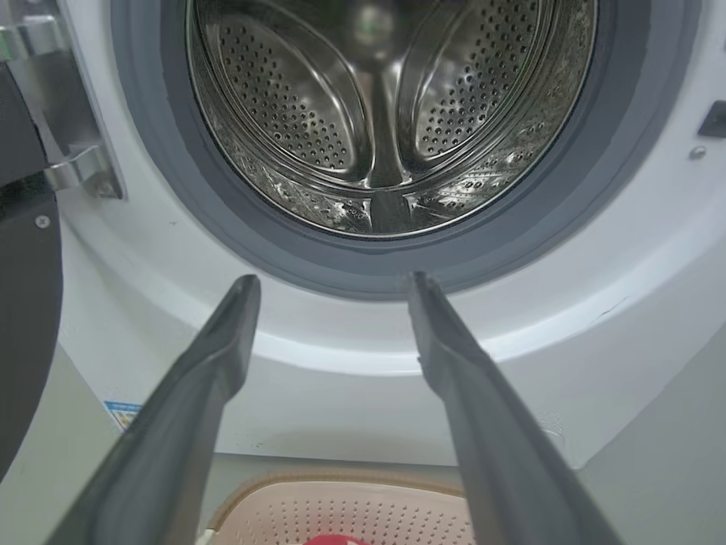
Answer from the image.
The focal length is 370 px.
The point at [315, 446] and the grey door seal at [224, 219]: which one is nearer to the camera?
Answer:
the grey door seal at [224, 219]
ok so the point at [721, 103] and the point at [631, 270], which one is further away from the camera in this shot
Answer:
the point at [631, 270]
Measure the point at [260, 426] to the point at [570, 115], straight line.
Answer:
444 millimeters
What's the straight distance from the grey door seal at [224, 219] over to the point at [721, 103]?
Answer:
337 millimeters
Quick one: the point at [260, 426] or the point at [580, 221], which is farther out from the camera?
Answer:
the point at [260, 426]
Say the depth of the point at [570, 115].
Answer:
296 millimeters
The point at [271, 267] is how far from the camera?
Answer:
310 millimeters
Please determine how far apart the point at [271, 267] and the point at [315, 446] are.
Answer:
280 millimeters
